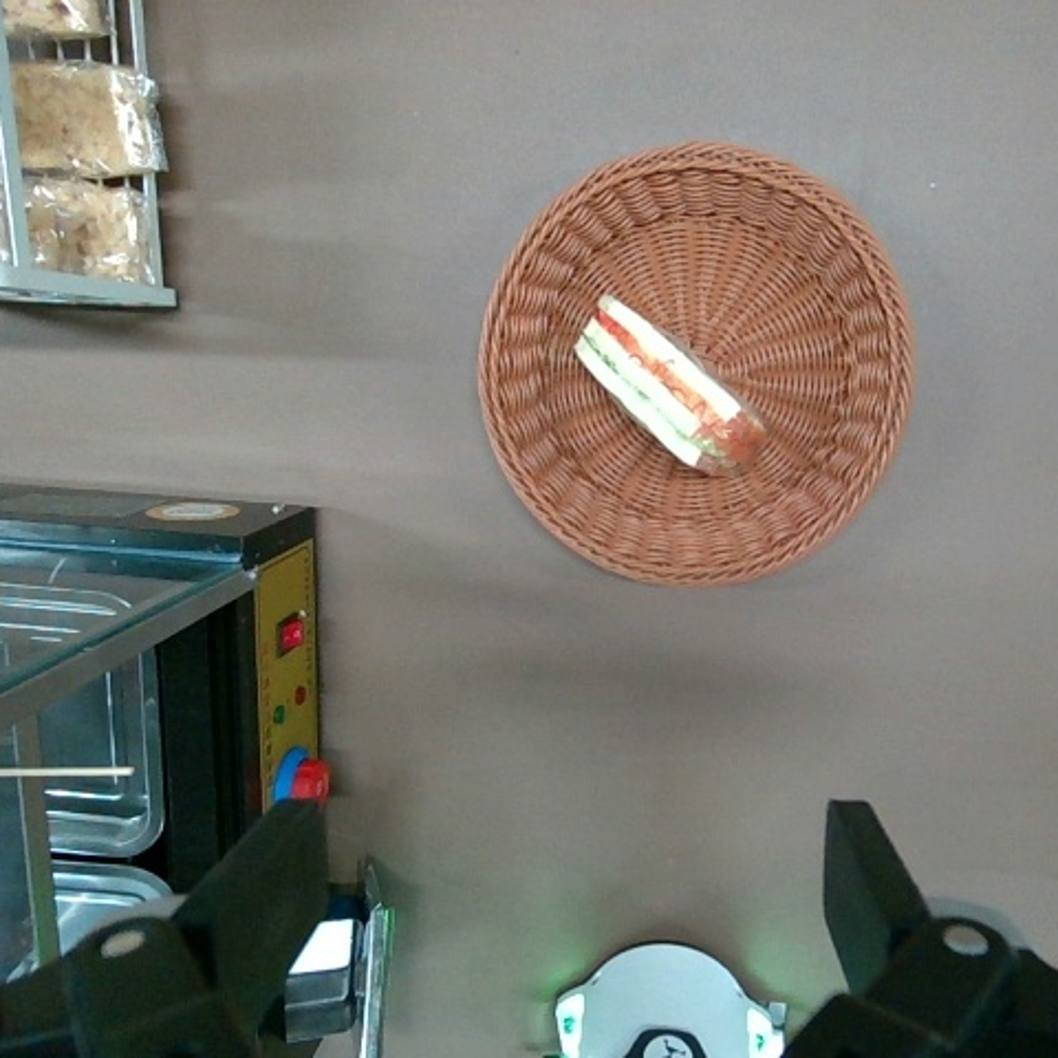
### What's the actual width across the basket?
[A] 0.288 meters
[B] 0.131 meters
[A] 0.288 meters

